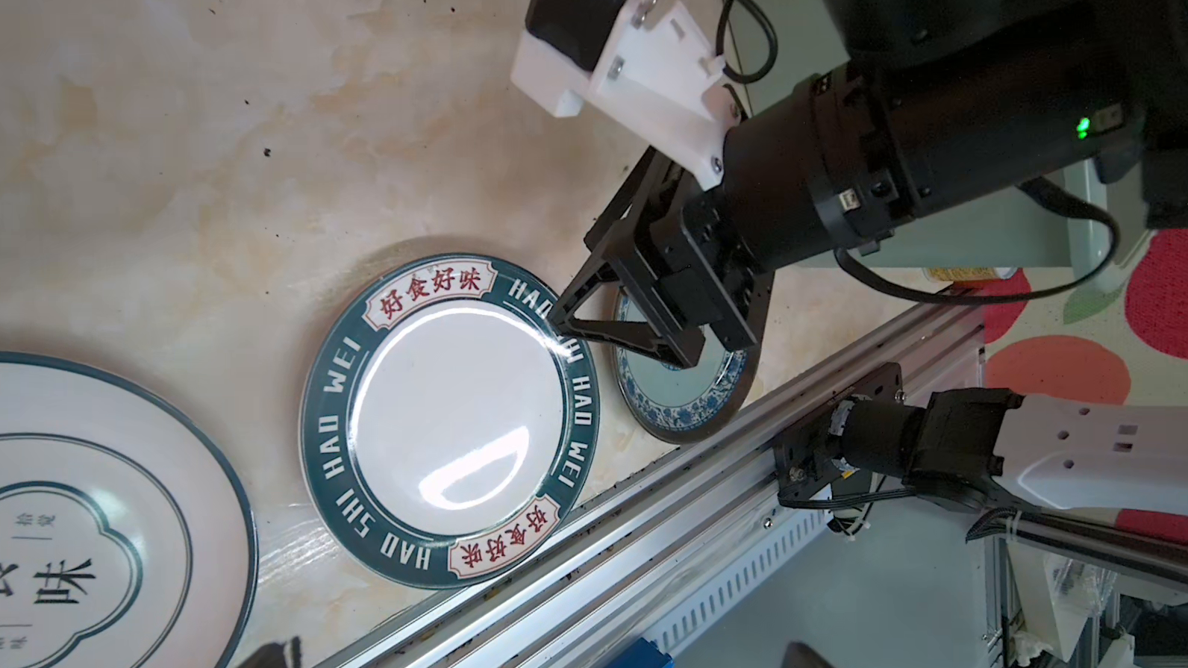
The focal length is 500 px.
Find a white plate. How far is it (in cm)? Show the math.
Location: (453, 398)
Edge pixels: (367, 290), (528, 552)
Span in pixels = sqrt((528 - 367)**2 + (552 - 290)**2) = 308 px
True span ~ 18.8 cm
Distance from the camera = focal length * true span / span in pixels = 500 * 18.8 / 308 = 30.5 cm
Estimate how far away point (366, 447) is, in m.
0.282
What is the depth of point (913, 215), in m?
0.166
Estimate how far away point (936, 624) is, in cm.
64.9
